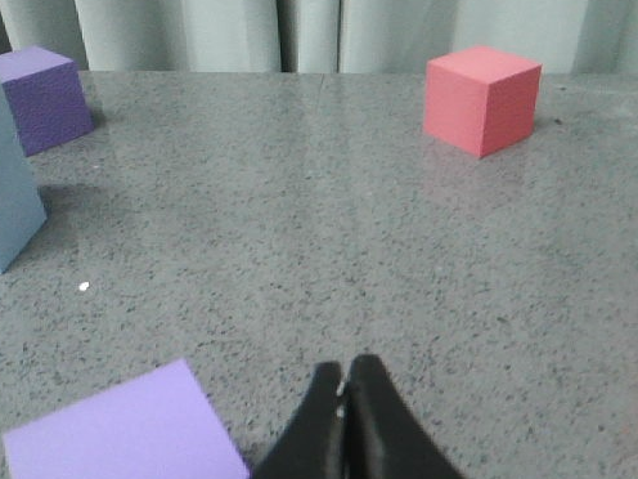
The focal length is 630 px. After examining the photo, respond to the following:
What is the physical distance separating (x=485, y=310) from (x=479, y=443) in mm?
85

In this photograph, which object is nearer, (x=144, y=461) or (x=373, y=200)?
(x=144, y=461)

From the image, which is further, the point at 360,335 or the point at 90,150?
the point at 90,150

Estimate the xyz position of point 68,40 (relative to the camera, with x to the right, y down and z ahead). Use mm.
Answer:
(-260, -207, 675)

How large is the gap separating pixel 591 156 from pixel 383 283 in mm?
221

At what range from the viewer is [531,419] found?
0.907ft

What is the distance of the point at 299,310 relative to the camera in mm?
341

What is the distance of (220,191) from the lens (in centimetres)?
44.7

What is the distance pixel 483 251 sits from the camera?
37.7 centimetres

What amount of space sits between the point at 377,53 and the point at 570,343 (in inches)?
15.26

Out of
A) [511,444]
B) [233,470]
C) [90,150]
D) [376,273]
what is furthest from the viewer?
[90,150]

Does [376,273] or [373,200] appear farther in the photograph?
[373,200]

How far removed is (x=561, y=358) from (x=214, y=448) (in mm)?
183

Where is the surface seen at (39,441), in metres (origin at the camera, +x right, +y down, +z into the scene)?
(-0.088, 0.064, 0.207)

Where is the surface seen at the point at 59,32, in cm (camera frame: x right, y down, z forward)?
(-26.6, -21.2, 66.7)

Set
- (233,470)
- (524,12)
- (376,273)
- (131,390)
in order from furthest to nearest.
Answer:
(524,12), (376,273), (131,390), (233,470)

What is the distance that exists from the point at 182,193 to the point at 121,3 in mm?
281

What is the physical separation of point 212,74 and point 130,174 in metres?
0.20

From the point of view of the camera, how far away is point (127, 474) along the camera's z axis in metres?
0.20

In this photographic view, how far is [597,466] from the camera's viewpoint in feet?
0.84

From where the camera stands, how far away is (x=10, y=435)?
8.21 inches

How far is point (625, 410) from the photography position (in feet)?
0.91

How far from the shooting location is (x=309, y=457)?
8.2 centimetres
